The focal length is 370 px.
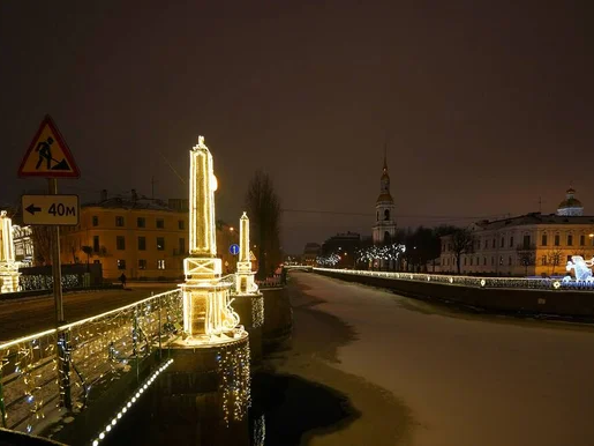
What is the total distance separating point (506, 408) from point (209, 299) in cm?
966

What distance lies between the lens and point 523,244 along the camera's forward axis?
6501 centimetres

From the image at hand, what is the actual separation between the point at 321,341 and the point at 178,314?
11.9 meters

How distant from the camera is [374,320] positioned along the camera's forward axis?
27.0 m

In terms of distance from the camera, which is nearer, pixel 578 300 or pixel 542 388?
pixel 542 388

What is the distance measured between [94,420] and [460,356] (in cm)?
1614

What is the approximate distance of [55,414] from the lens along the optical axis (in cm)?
443

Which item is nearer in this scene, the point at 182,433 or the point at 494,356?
the point at 182,433

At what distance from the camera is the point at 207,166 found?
838 cm

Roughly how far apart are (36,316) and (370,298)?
1338 inches

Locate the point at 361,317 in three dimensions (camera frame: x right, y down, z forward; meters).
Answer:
(4.89, 7.15, 28.54)

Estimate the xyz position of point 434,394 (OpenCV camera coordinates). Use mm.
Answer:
(4535, 5674, 12465)

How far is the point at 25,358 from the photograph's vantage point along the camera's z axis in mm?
5477

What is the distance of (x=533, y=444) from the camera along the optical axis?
9.32 m

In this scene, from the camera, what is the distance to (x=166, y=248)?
46.3m

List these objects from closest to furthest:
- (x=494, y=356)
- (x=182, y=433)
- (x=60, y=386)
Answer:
(x=60, y=386) < (x=182, y=433) < (x=494, y=356)

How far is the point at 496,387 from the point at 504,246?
63792 millimetres

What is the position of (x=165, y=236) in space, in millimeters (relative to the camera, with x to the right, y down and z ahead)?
(-16326, 1657, 46284)

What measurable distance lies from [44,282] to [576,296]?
33928mm

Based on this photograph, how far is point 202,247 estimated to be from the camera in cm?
806

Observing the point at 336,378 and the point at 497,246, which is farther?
the point at 497,246

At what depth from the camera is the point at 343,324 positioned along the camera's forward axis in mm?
25645

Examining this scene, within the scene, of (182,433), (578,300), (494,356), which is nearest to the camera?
(182,433)
